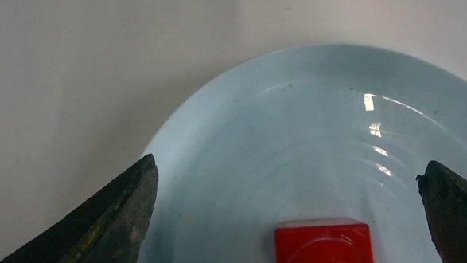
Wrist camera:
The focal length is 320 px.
| fingertips → the pale blue plate near (318, 112) | 6 cm |
